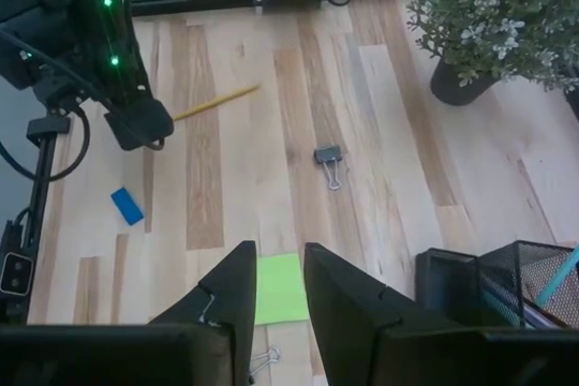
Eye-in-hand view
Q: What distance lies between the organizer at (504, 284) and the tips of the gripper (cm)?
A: 33.4 centimetres.
